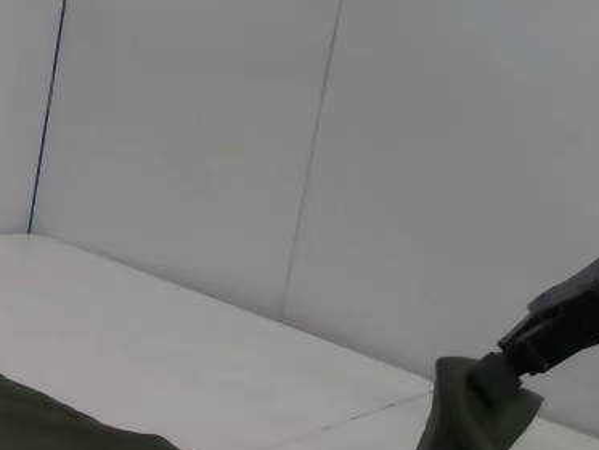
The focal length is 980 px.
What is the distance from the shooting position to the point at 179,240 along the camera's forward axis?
1091mm

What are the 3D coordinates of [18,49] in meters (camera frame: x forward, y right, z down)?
(1.115, -0.326, -0.205)

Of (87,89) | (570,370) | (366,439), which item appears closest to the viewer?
(366,439)

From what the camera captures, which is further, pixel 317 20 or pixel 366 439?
pixel 317 20

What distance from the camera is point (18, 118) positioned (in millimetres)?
1139

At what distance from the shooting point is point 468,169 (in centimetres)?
91.7

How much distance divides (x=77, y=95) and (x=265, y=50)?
265mm

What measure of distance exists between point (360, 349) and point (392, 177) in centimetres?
17.3

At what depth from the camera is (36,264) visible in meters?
1.042

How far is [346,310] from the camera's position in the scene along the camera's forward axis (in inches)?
38.85

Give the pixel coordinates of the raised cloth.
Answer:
(469,449)

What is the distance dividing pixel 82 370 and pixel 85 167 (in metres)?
0.451

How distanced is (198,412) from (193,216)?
15.50 inches

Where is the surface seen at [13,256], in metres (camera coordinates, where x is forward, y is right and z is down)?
(1.061, -0.314, 0.035)

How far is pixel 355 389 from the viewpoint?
85.0cm

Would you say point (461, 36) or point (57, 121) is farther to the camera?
point (57, 121)

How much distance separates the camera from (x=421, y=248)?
3.094 feet

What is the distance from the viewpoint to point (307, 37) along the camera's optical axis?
1001mm
